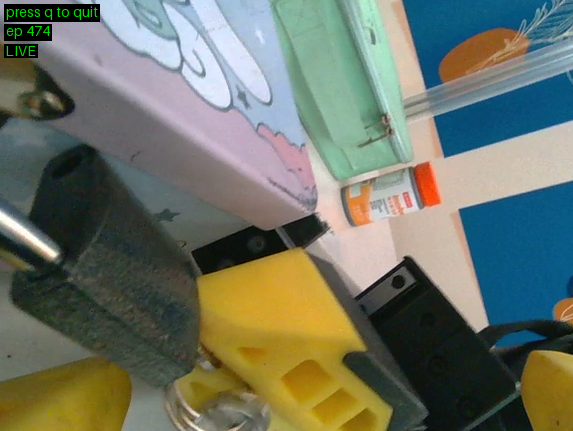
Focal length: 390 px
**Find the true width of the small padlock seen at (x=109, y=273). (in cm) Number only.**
3.0

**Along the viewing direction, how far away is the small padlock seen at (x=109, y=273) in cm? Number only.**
5.1

